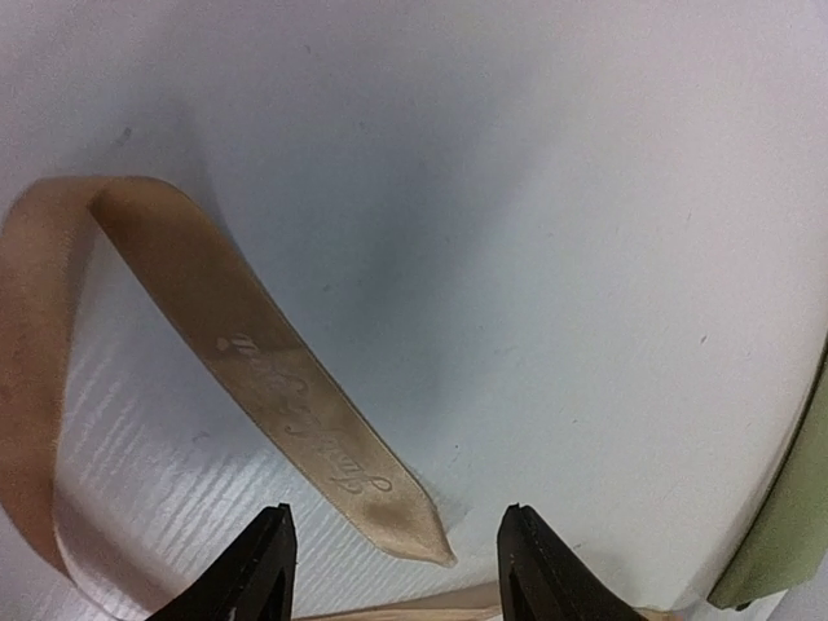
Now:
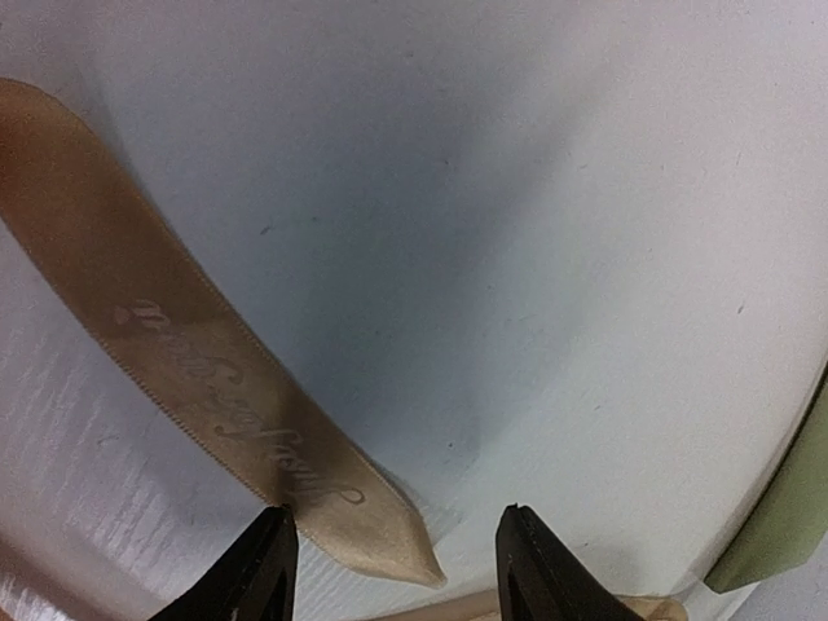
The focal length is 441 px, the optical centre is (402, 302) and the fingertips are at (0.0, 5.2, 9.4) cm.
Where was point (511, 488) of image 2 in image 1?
[510, 487]
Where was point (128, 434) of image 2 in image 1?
[218, 432]
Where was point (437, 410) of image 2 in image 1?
[446, 418]
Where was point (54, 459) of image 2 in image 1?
[155, 453]
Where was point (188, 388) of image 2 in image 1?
[267, 398]
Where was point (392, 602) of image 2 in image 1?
[413, 585]
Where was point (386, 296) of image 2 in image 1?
[407, 333]
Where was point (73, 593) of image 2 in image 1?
[144, 575]
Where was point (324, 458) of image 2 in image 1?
[363, 453]
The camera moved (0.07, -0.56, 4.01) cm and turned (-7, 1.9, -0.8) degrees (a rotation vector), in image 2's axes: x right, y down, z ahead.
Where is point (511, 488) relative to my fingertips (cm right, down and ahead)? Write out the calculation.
In image 1: (510, 487)
Lens distortion: significant, but it mostly cancels in the depth
With the camera's turn undone = (510, 487) rotated by (7, -1.9, 0.8) degrees = (488, 427)
Shift in y = 427 - 488 = -61 px
Pixels from centre = 427 - 302 = 125 px
Depth = (focal length · move down - pixels from centre · move ahead) / shift = (441 · (-0.56) - 125 · 4.01) / (-61) = (-246.96 - 501.25) / (-61) = -748.21 / (-61) = 12.3 cm
Right of the camera ≈ 3.3 cm
Down from the camera ≈ 5.6 cm
From the fingertips = (right, down, depth) - fingertips = (3.3, 5.6, 12.3) - (0.0, 5.2, 9.4) = (3.3, 0.4, 2.9) cm
If I closed now, would that point be between the fingertips? no
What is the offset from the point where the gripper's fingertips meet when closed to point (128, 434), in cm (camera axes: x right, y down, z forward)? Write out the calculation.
In image 1: (218, 432)
Lens distortion: too large to triangulate
Depth by eye ≈ 7.9 cm
Right of the camera ≈ -5.9 cm
Down from the camera ≈ 2.8 cm
From the fingertips = (right, down, depth) - fingertips = (-5.9, 2.8, 7.9) - (0.0, 5.2, 9.4) = (-5.9, -2.4, -1.5) cm
If I closed now, would that point be between the fingertips? no
